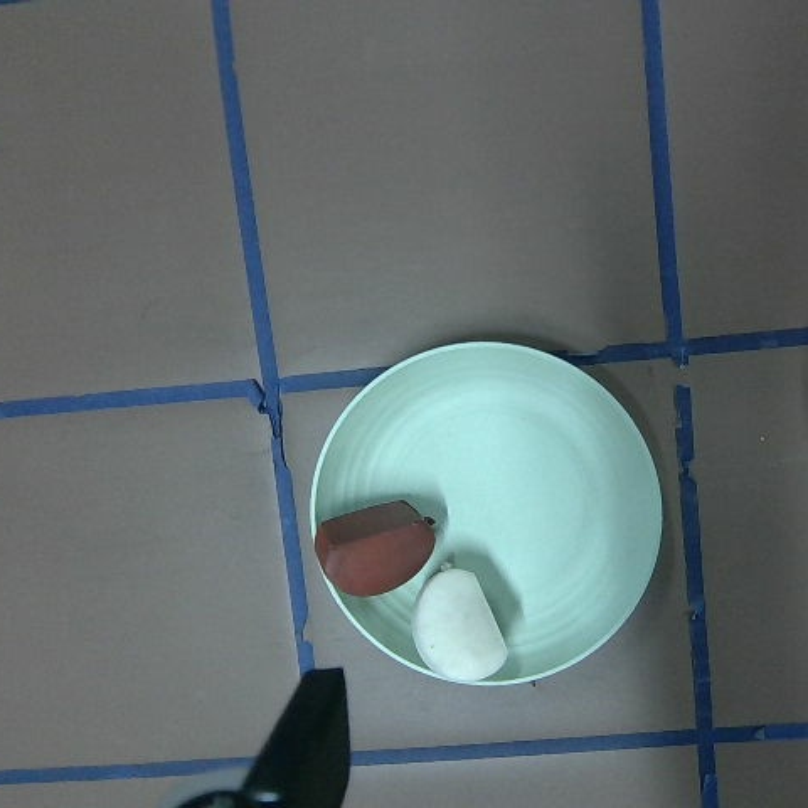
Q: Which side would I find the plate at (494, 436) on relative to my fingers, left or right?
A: I'm going with left.
